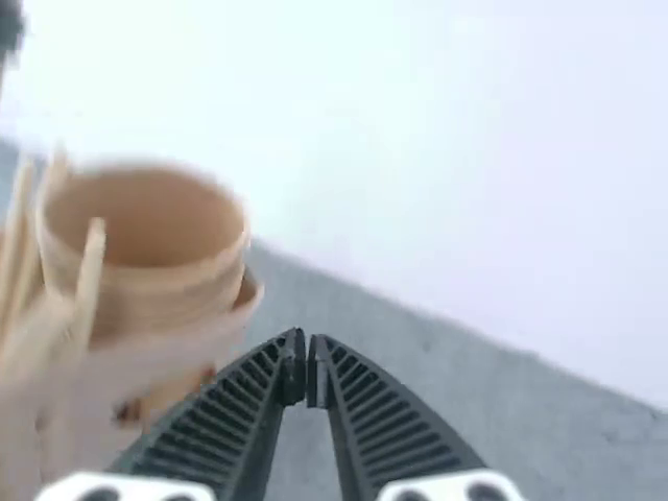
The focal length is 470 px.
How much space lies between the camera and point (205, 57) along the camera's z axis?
44.1 centimetres

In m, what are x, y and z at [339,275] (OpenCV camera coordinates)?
(-0.003, 0.021, 0.436)

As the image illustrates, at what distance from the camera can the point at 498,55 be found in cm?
38.1

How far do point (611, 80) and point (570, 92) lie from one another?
0.030 meters

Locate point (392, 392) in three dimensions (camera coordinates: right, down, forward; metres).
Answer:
(0.011, 0.031, 0.104)

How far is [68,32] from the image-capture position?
45.6cm

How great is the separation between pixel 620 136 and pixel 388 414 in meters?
0.387

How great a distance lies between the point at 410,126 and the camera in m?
0.425

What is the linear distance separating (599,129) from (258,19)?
304mm

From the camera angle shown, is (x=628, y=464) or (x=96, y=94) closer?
(x=628, y=464)

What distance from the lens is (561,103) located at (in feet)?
1.273

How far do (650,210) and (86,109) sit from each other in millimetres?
556

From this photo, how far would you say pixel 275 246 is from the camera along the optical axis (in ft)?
1.438

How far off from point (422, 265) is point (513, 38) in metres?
0.215

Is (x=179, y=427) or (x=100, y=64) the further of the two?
(x=100, y=64)

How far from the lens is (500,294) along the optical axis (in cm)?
47.2

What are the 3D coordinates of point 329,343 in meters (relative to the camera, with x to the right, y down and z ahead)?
(-0.004, 0.025, 0.129)

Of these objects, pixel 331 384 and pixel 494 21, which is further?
pixel 494 21

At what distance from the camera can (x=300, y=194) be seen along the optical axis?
477 mm

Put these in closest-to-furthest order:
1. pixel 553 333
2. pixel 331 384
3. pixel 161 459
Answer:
pixel 161 459, pixel 331 384, pixel 553 333

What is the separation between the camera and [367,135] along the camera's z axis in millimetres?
438

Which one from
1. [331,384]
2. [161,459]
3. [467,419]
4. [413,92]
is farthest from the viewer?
[413,92]

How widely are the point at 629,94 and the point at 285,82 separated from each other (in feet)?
0.948
